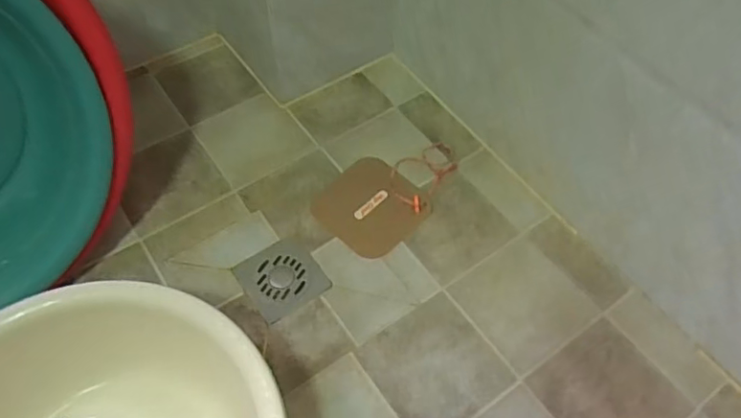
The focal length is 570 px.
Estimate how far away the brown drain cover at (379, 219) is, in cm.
85.1
